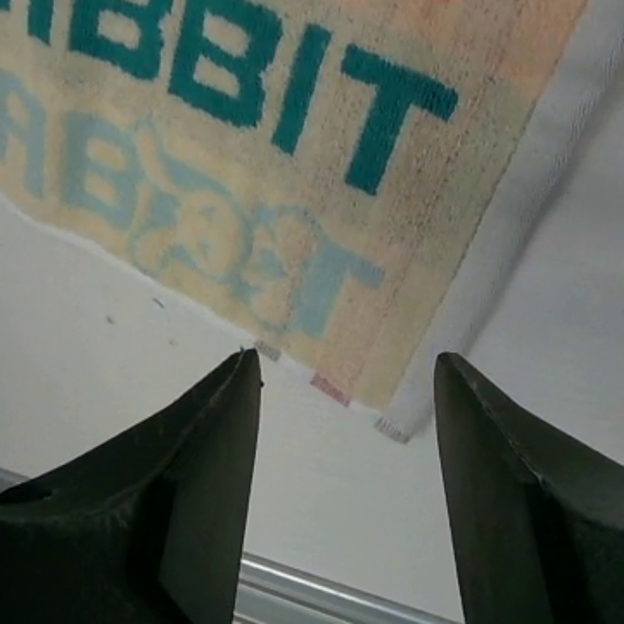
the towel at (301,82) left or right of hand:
left
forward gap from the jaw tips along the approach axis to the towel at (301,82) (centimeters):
9.6
